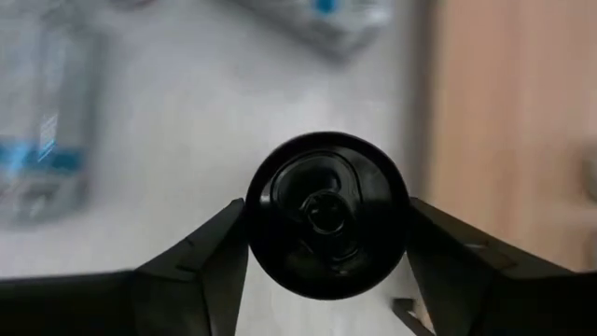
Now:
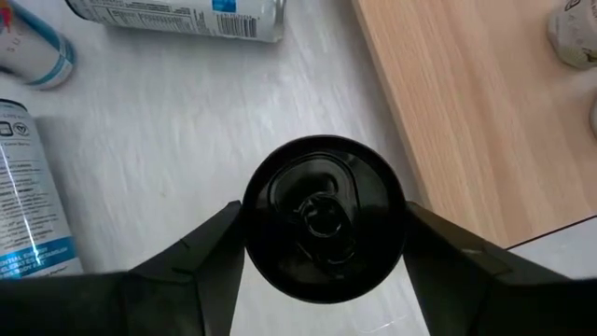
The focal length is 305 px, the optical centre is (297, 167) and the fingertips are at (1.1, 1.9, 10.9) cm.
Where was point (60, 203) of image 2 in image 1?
[85, 114]
